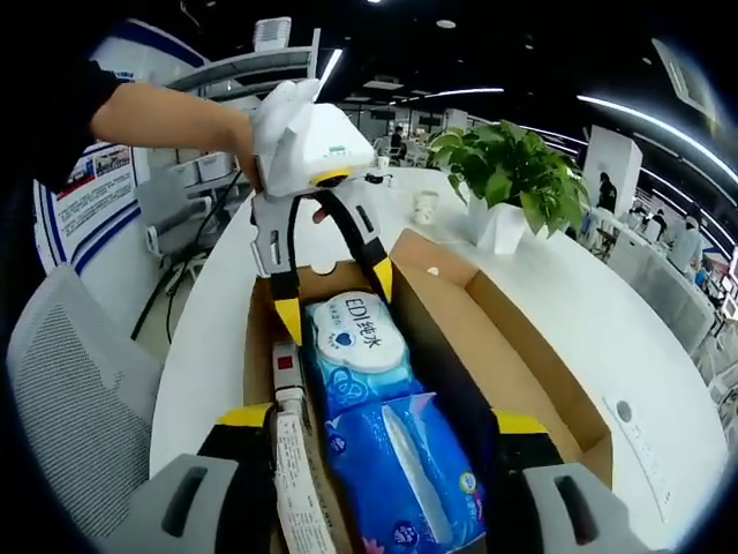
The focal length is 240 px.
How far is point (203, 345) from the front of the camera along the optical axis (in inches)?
10.16

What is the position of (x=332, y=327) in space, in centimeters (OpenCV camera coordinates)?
(-4.4, 2.8, 22.1)

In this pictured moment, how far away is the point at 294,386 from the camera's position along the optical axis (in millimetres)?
204

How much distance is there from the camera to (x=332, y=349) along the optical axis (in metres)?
0.20

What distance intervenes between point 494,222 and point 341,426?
1.602 ft

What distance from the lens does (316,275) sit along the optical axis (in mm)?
259

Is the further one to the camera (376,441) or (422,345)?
(422,345)

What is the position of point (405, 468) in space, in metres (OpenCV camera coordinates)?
(0.016, 0.109, 0.127)

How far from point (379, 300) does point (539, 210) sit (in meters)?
0.37

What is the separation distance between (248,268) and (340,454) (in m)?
0.38

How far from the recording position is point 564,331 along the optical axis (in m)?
0.32

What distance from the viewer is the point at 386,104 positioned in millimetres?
4873

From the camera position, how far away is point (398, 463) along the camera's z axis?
0.13 meters

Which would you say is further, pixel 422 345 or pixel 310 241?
pixel 310 241

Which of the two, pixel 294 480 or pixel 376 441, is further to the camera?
pixel 376 441

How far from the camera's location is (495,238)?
1.631 ft

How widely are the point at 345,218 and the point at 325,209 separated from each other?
22mm

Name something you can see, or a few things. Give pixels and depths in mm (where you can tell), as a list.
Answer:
- lid (519, 335): 271 mm
- grey mesh chair (69, 381)
- potted plant (513, 173): 377 mm
- small cup (424, 208): 594 mm
- carton (298, 462): 122 mm
